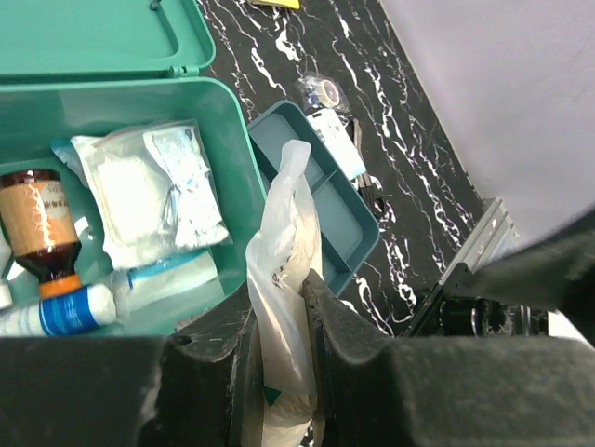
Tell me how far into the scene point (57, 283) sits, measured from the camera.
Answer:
The depth is 10.5 inches.
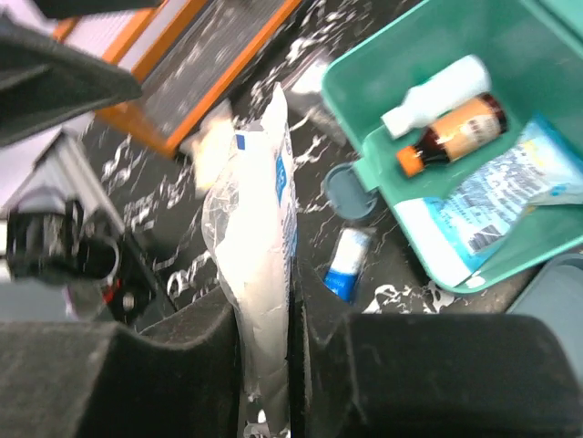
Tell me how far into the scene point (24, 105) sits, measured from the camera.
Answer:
The depth is 6.2 inches.
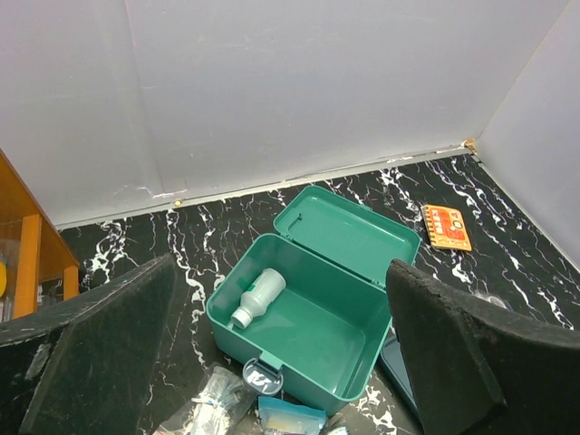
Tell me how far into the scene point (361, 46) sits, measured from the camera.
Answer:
The depth is 24.0 inches.
